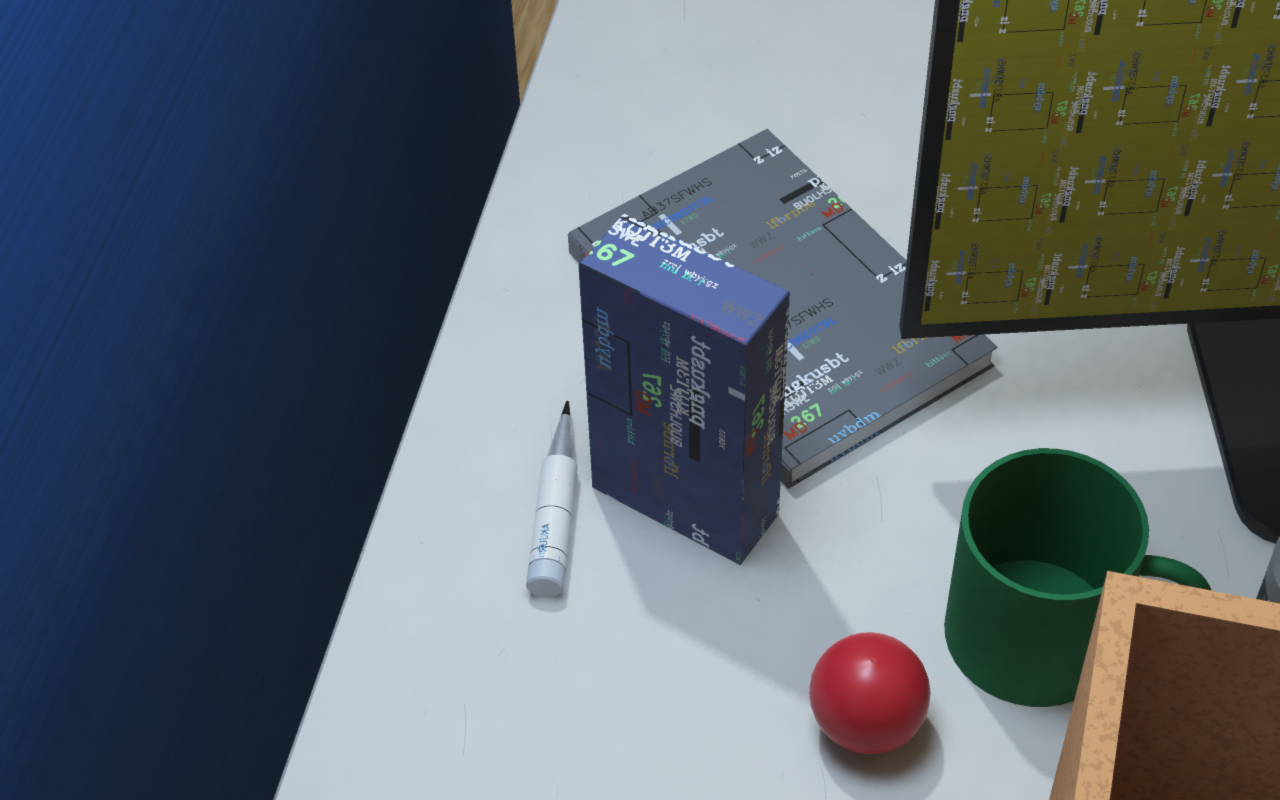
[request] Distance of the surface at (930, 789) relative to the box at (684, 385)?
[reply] Approximately 22.2 cm.
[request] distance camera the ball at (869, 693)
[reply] Around 102.0 cm.
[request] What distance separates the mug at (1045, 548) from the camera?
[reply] Roughly 111.2 cm from the viewpoint.
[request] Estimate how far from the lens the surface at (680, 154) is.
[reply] 131.0 cm or so.
